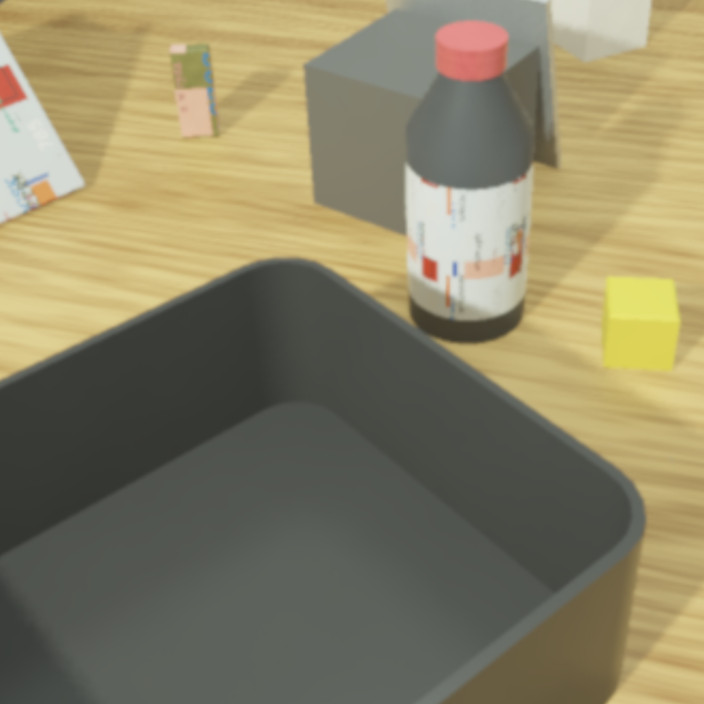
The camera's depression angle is 39 deg.
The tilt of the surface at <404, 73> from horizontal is 0 deg.
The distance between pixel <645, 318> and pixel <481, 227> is 84 mm.
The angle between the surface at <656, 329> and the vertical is 2 deg.
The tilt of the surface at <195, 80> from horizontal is 90 deg.
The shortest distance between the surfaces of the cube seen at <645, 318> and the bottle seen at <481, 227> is 38 mm.
